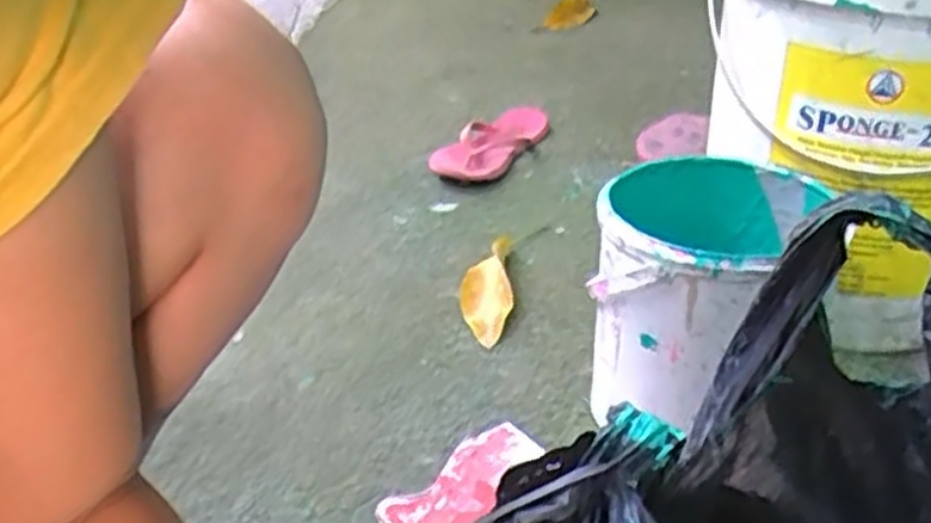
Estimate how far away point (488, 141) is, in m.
1.246
